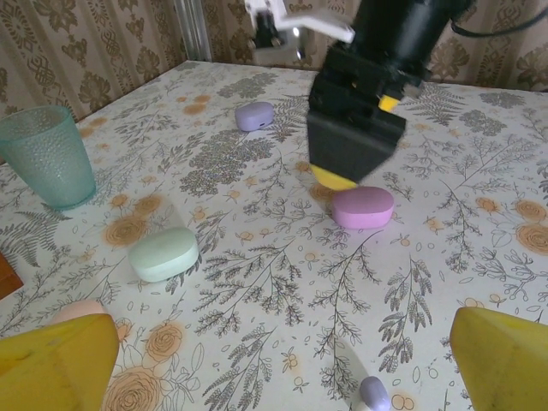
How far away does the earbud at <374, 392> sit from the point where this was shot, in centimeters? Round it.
20 cm
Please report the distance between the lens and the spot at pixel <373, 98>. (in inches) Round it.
8 in
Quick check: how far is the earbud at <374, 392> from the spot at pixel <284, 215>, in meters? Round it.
0.19 m
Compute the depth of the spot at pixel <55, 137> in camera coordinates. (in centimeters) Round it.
33 cm
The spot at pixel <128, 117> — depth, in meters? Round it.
0.55 m
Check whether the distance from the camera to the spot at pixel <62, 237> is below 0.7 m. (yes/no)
yes
